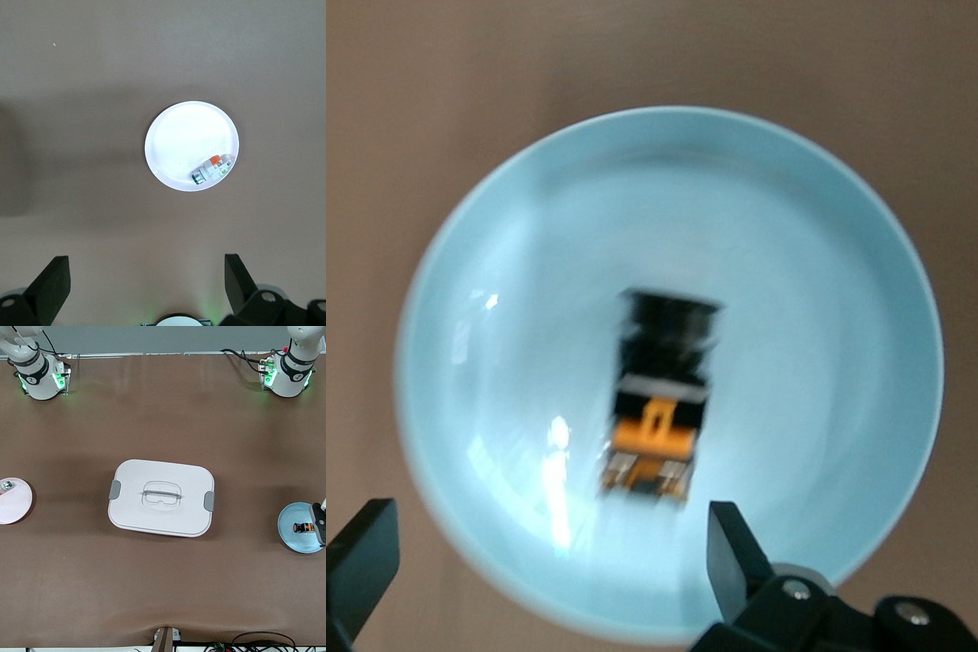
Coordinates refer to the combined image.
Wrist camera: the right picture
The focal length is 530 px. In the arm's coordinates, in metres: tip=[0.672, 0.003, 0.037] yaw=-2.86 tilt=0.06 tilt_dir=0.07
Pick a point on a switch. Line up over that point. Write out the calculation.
Switch: at (663, 394)
Spot straight below the gripper: (564, 490)
Gap right in the image ≈ 0.035 m
Gap up in the image ≈ 0.041 m
Image right, in the arm's axes = (cos(yaw), sin(yaw)) = (cos(-2.86), sin(-2.86)) = (-0.961, -0.278)
Image up, in the arm's axes = (-sin(yaw), cos(yaw)) = (0.278, -0.961)
Move = gap right × image right + gap up × image up = 0.035 × (-0.961, -0.278) + 0.041 × (0.278, -0.961) = (-0.022, -0.049) m
Target = tip + move = (0.672, 0.003) + (-0.022, -0.049) = (0.650, -0.046) m
Length of the move = √((-0.022)² + (-0.049)²) = 0.054 m
Lined up to begin with (within 0.02 m)? 0.054 ≥ 0.02, so no
